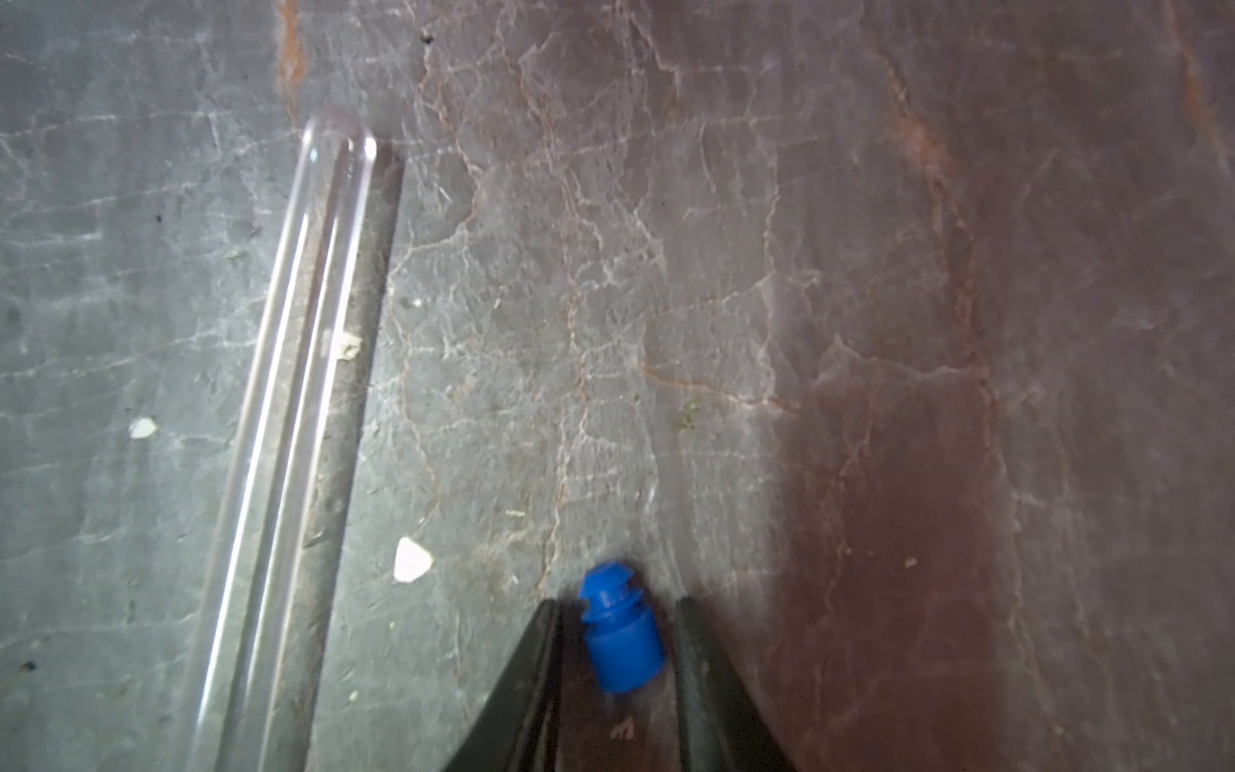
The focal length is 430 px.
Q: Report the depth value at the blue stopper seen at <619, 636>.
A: 8.9 cm
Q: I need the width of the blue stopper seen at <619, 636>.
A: 1.5 cm
